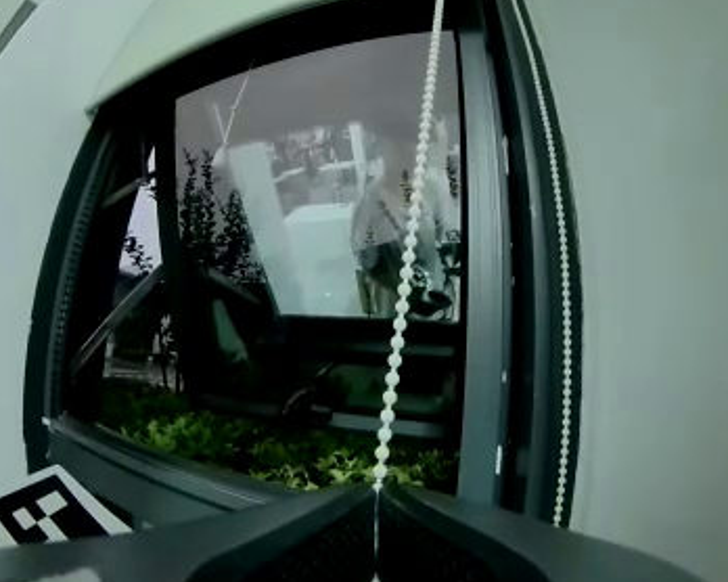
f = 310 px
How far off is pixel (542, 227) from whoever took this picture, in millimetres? approx. 217 mm
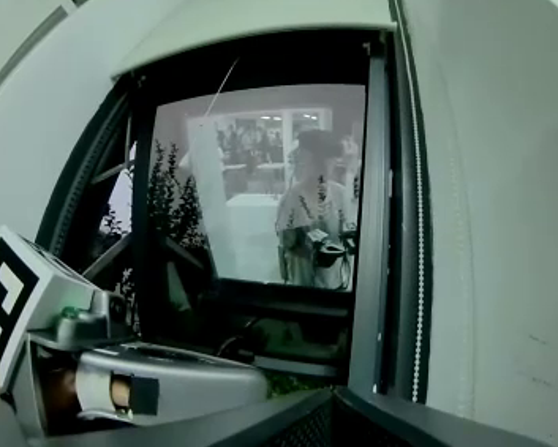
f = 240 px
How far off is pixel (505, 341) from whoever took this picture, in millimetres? approx. 81 mm
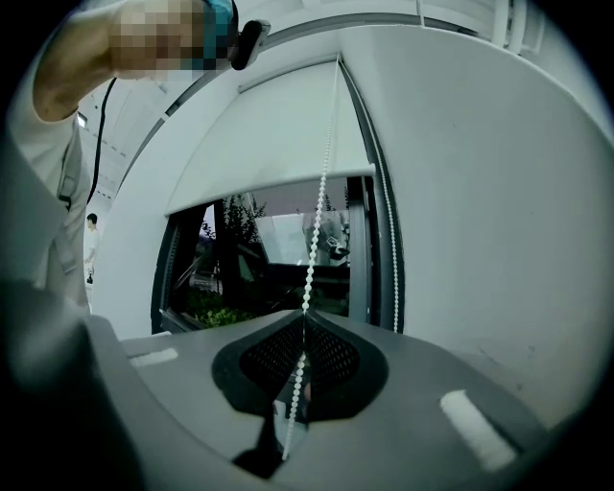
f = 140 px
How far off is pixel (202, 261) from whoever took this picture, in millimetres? approx. 604 mm
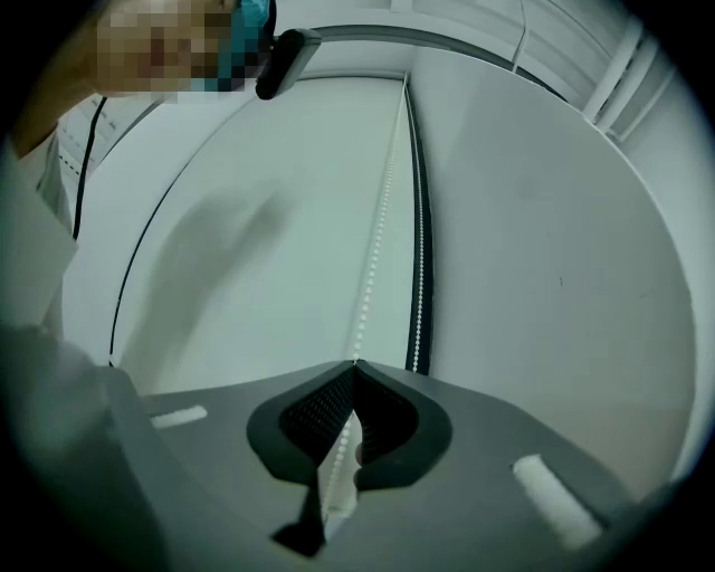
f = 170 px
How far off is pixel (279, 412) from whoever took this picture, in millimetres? approx. 46 mm
